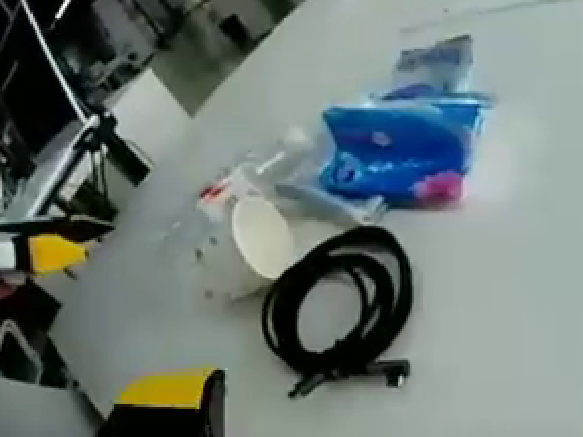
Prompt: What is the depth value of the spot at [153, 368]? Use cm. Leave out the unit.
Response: 37.3

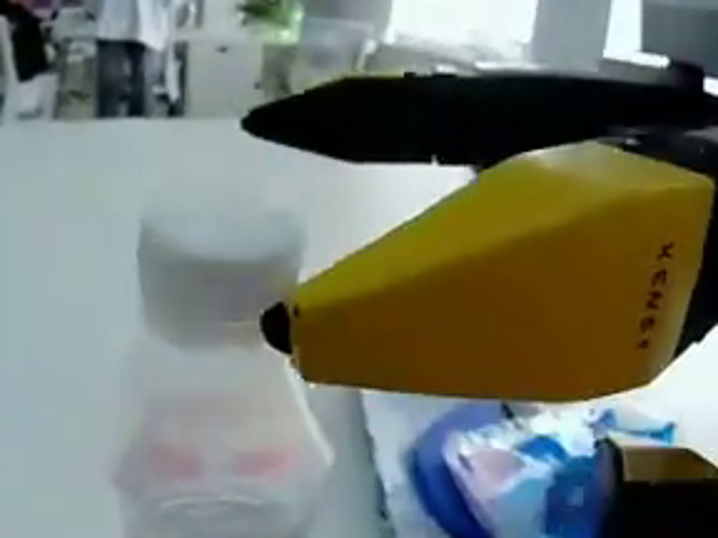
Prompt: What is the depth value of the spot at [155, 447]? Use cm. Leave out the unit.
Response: 9.9

